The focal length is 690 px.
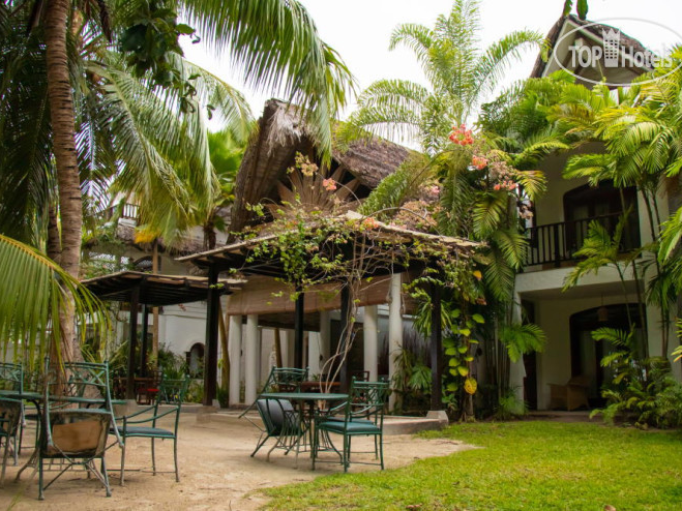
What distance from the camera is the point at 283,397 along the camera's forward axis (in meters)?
6.47

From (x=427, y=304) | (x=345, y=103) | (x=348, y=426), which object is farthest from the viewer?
(x=427, y=304)

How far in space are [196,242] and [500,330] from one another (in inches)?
469

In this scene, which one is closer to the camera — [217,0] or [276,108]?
[217,0]

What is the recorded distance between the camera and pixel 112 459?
21.7ft

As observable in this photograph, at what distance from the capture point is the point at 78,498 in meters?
4.93

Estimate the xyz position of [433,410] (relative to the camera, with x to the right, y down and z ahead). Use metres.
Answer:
(1.43, 2.39, 10.62)

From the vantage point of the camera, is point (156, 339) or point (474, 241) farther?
point (156, 339)

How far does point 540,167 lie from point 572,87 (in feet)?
8.89

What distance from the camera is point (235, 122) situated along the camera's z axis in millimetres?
12640

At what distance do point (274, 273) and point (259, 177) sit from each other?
3.31 m

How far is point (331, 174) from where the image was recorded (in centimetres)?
1473

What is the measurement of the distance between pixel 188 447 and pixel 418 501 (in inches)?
149

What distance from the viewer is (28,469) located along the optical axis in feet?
19.6

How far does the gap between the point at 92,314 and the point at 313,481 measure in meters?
2.30

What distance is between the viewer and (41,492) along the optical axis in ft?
15.9

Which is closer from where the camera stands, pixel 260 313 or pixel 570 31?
pixel 570 31

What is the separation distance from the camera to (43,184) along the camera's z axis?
859 cm

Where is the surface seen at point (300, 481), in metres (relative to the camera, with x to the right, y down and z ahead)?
(-0.34, 1.92, 5.86)

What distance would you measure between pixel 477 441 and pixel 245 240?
167 inches

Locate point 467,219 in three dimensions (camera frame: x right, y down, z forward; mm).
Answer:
(2127, -601, 11556)

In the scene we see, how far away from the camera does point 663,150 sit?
925cm

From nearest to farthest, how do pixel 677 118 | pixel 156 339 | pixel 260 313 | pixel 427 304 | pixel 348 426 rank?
pixel 348 426
pixel 677 118
pixel 427 304
pixel 260 313
pixel 156 339
